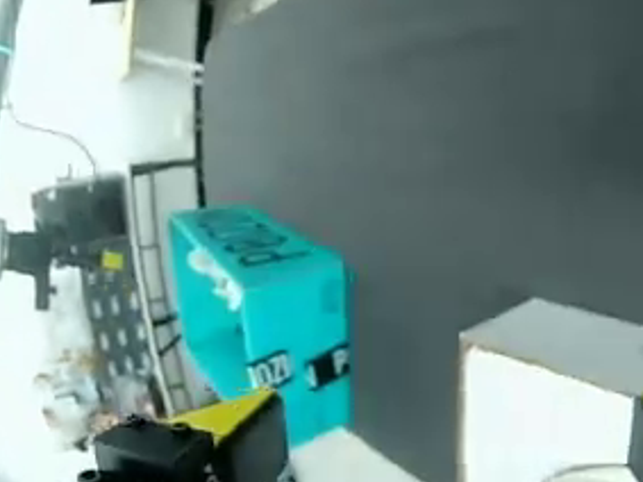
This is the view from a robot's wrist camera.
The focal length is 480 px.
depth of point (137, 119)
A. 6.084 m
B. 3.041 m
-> B.
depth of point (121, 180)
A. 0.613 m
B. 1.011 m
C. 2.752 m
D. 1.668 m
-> C.
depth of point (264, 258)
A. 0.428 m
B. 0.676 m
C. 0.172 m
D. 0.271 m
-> B.
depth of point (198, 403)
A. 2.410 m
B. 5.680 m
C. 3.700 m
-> C.
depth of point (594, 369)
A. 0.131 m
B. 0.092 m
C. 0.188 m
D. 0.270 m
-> D.
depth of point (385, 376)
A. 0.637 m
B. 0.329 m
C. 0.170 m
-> A.
